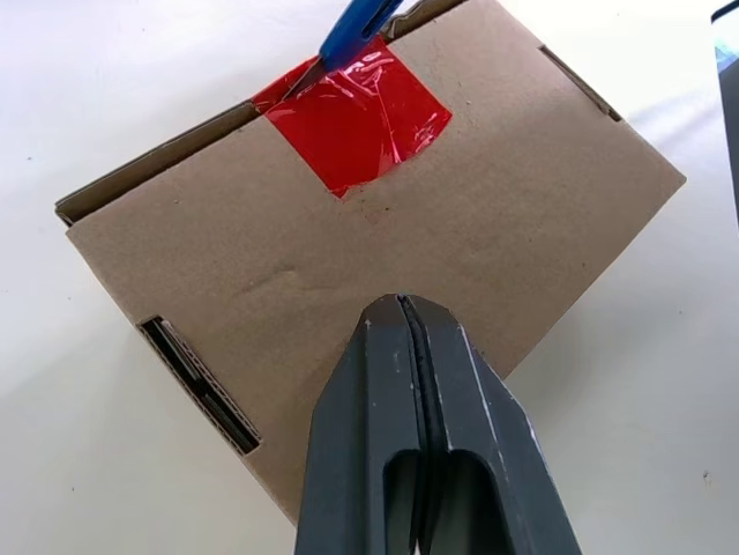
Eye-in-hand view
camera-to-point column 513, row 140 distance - 12.3 centimetres
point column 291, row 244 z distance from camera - 10.2 centimetres
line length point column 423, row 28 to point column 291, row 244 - 7.9 centimetres
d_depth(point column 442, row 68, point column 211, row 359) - 3.7 centimetres
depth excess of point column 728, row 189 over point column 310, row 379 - 10.6 centimetres
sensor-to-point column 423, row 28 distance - 13.1 centimetres
